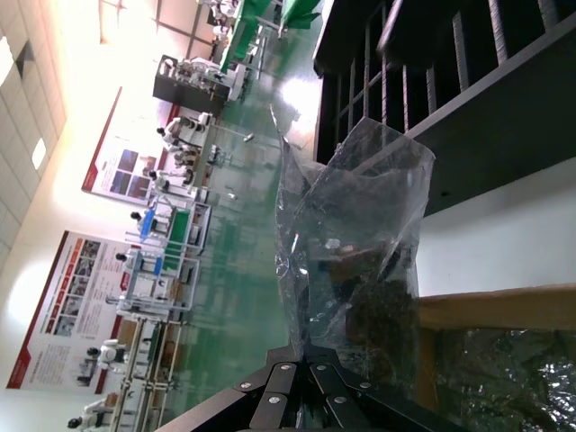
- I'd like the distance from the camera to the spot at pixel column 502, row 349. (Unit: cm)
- Approx. 34 centimetres
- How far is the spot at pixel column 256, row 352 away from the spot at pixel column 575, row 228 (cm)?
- Approx. 303 centimetres
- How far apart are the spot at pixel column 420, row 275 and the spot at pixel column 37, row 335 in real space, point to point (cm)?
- Approx. 747 centimetres
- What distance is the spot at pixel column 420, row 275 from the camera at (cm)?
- Approx. 50 centimetres
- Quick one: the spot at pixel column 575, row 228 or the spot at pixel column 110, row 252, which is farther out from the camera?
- The spot at pixel column 110, row 252
